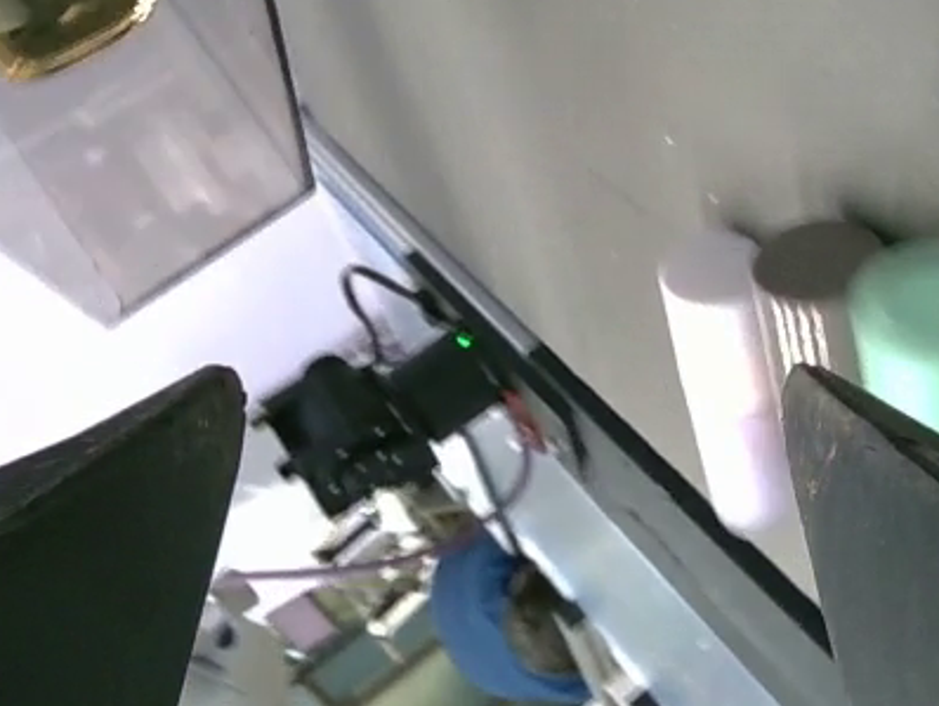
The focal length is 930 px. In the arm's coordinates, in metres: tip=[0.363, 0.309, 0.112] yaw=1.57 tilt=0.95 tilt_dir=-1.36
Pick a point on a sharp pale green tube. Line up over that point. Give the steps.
Sharp pale green tube: at (937, 305)
Spot straight below the gripper: (913, 112)
Error right in the image ≈ 0.029 m
Error up in the image ≈ -0.022 m
Image right, in the arm's axes = (cos(yaw), sin(yaw)) = (cos(1.57), sin(1.57)) = (0.001, 1.000)
Image up, in the arm's axes = (-sin(yaw), cos(yaw)) = (-1.000, 0.001)
Move = error right * image right + error up * image up = 0.029 * (0.001, 1.000) + (-0.022) * (-1.000, 0.001) = (0.022, 0.029) m
Target = tip + move = (0.363, 0.309) + (0.022, 0.029) = (0.385, 0.338) m
Distance to move = sqrt(0.022^2 + 0.029^2) = 0.036 m
Lined up to begin with (within 0.02 m)? 0.036 >= 0.02, so no
